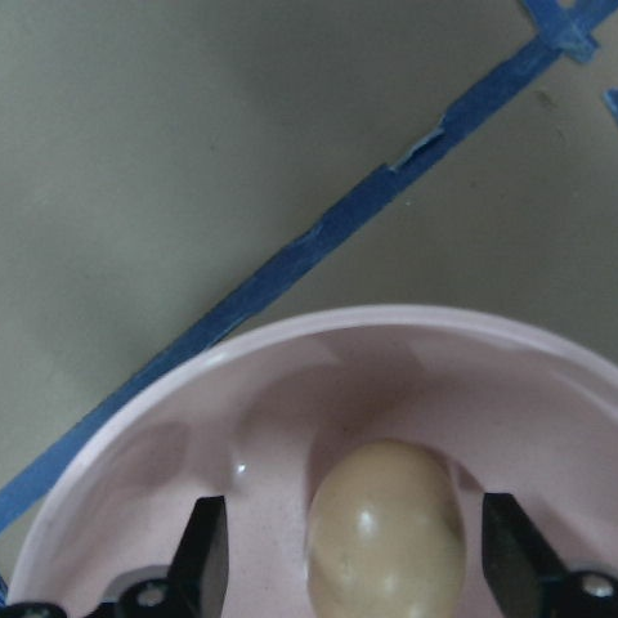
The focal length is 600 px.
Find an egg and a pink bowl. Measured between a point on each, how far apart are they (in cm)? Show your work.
Egg: pixel (384, 540), depth ≈ 14.1 cm
Pink bowl: pixel (536, 419), depth ≈ 15.0 cm
Difference across the image ≈ 4.8 cm
Depth difference = 15.0 - 14.1 = 0.9 cm
Straight-line distance = √(difference across the image² + depth difference²) = √(4.8² + 0.9²) = 4.9 cm
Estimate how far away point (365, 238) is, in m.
0.172
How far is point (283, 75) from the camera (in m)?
0.167
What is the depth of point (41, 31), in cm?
16.3
